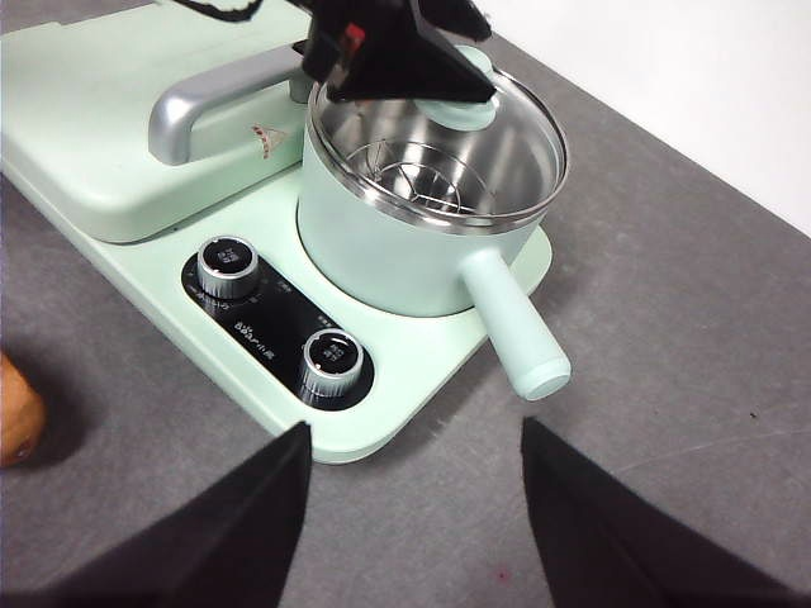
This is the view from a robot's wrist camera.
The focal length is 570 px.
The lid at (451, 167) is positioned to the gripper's right.
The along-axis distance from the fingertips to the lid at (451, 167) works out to 30 centimetres.
